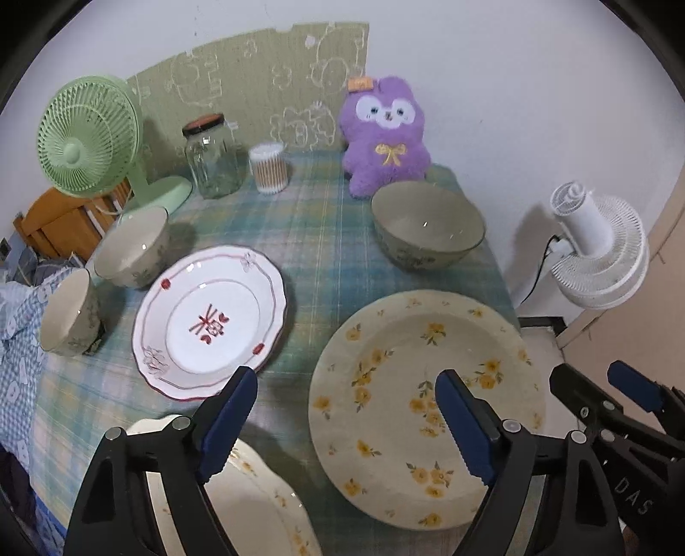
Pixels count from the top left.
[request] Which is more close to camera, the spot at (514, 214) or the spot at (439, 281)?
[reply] The spot at (439, 281).
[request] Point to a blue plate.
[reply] Blue plate not found.
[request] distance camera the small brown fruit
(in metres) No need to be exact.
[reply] Not visible.
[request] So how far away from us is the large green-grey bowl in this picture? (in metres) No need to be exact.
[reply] 0.29 metres.
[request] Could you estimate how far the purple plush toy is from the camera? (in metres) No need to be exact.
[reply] 0.32 metres.
